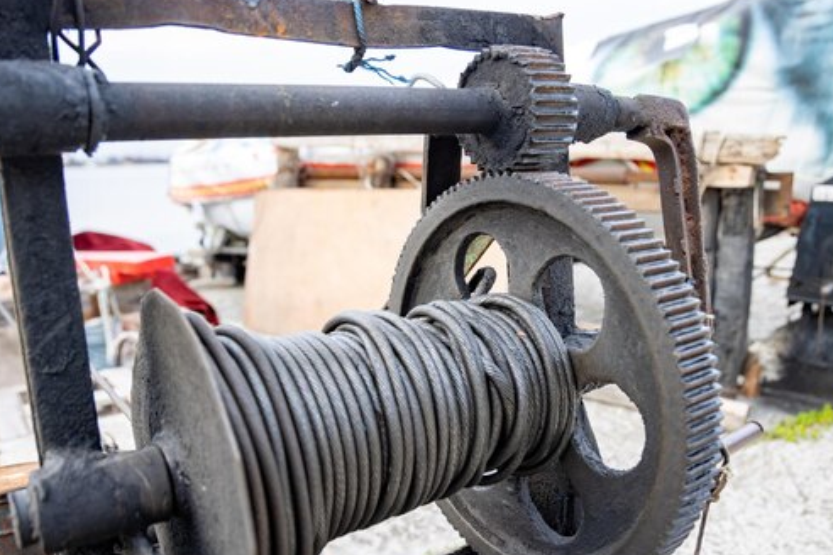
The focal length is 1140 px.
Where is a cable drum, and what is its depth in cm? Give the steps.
Position in the image: (386, 417)
Opposite edges: (244, 457), (569, 362)
Size in the image = sqrt((569 - 244)^2 + (457 - 362)^2) = 339 px
Physical size: about 31.8 cm
Depth = focal length * physical size / size in the image = 1140 * 31.8 / 339 = 106.9 cm
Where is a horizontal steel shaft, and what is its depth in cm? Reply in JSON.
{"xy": [204, 112], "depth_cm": 101.1}
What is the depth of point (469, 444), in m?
1.114
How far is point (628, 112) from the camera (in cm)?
132.5
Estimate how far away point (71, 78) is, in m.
0.953
